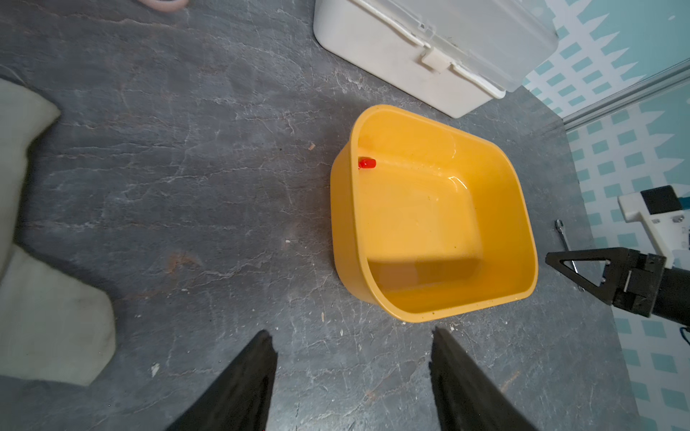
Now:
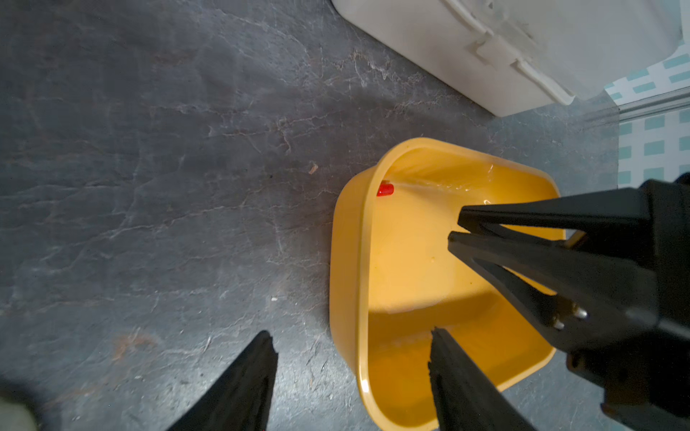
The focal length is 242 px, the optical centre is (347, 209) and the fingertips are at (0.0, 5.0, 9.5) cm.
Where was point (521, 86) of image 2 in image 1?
[462, 87]
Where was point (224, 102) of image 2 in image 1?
[246, 98]
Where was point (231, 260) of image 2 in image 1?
[254, 207]
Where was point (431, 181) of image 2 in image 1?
[406, 158]
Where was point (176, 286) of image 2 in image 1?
[213, 222]
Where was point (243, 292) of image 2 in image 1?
[263, 232]
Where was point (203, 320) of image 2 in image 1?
[233, 251]
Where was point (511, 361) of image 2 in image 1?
[496, 293]
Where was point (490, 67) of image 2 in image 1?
[435, 73]
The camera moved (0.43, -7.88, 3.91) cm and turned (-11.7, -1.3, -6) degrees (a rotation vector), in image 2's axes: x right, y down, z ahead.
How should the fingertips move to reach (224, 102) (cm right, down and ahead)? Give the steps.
In image 1: (246, 98)
Lens distortion: small
Without the rotation = (246, 98) rotated by (11.7, 1.3, 6) degrees = (256, 21)
Shift in y = 21 - 102 = -81 px
Pixels from centre = 21 - 209 = -188 px
Depth = (focal length * move down - pixels from centre * move ahead) / shift = (242 * (-7.88) - (-188) * 3.91) / (-81) = (-1906.96 - (-735.08)) / (-81) = -1171.88 / (-81) = 14.5 cm
Right of the camera: about -7.4 cm
Down from the camera: about -6.1 cm
Offset = (right, down, depth) - fingertips = (-7.4, -6.1, 14.5) - (0.0, 5.0, 9.5) = (-7.4, -11.1, 5.0) cm
Is that point where the fingertips would close? no
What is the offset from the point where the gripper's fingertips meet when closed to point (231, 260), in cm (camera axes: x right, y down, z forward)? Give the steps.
In image 1: (254, 207)
Lens distortion: small
Without the rotation = (254, 207) rotated by (11.7, 1.3, 6) degrees = (261, 147)
Shift in y = 147 - 260 = -113 px
Pixels from centre = 147 - 209 = -62 px
Depth = (focal length * move down - pixels from centre * move ahead) / shift = (242 * (-7.88) - (-62) * 3.91) / (-113) = (-1906.96 - (-242.42)) / (-113) = -1664.54 / (-113) = 14.7 cm
Right of the camera: about -7.1 cm
Down from the camera: about 2.9 cm
Offset = (right, down, depth) - fingertips = (-7.1, 2.9, 14.7) - (0.0, 5.0, 9.5) = (-7.1, -2.1, 5.2) cm
Is that point where the fingertips would close? no
